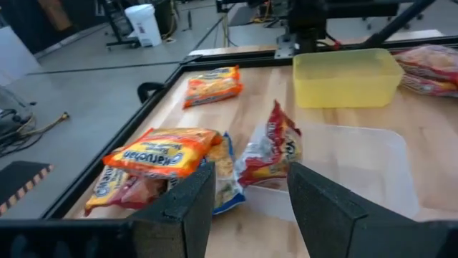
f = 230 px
fingertip distance (the orange-yellow Maruchan packet at pixel (x=164, y=155)): 9 in.
